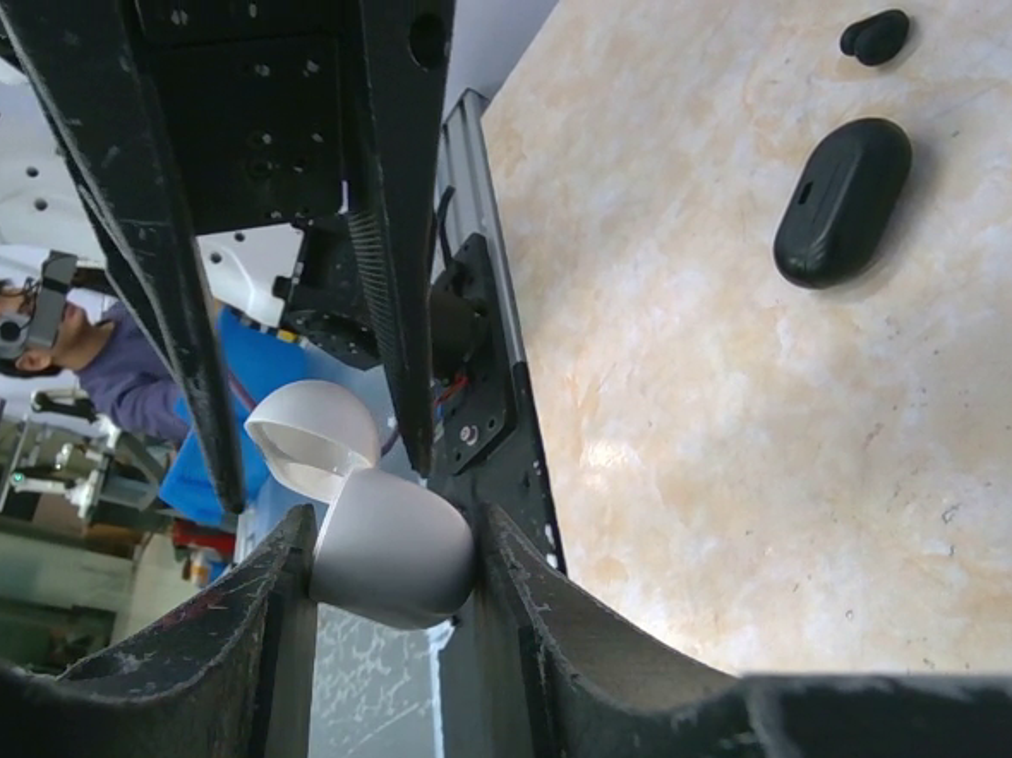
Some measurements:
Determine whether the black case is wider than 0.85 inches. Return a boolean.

True

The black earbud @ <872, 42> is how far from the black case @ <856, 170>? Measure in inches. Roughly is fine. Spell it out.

Three inches.

